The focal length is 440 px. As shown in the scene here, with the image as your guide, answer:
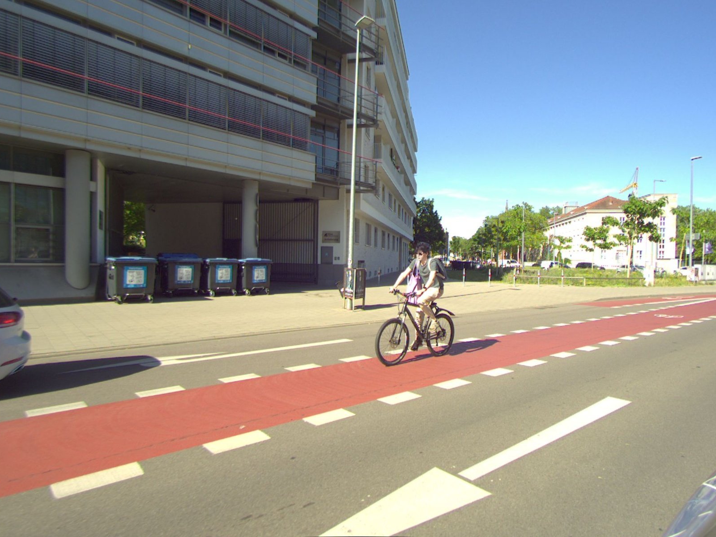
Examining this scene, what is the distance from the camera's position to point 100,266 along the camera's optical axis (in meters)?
14.3

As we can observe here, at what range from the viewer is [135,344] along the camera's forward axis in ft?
26.4

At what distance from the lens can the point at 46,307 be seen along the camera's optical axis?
38.1 feet

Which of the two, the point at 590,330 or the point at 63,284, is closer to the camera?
the point at 590,330

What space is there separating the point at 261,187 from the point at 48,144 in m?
8.35

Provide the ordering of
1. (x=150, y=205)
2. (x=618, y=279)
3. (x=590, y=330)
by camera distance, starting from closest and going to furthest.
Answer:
(x=590, y=330)
(x=150, y=205)
(x=618, y=279)

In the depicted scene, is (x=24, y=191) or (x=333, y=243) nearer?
(x=24, y=191)

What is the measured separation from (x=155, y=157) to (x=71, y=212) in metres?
2.91

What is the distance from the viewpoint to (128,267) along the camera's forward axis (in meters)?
12.8

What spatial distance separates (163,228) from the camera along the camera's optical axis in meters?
26.0

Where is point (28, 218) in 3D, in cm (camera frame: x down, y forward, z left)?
(-139, 1287, 951)

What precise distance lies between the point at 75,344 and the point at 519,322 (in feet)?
33.0

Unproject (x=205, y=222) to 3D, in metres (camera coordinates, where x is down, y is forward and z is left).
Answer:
(-2.53, 25.16, 8.63)

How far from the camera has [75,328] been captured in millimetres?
9167

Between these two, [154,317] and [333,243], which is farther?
[333,243]

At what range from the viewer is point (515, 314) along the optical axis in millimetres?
13684

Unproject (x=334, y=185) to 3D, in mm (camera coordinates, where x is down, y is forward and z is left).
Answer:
(-4068, 22547, 1171)

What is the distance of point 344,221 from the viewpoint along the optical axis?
22839mm

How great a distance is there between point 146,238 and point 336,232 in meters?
11.9

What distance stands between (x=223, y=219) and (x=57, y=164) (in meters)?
11.5

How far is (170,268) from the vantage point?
14608mm

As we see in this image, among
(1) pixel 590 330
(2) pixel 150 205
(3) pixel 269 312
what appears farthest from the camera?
(2) pixel 150 205

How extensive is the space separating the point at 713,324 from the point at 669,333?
9.20 ft
